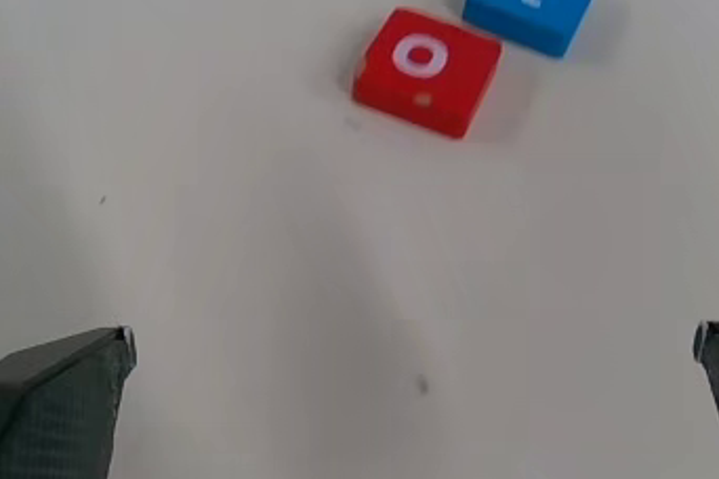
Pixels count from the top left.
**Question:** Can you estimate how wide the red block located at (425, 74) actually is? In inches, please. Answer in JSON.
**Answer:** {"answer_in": 1.3}

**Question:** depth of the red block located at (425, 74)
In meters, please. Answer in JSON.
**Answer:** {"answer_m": 0.212}

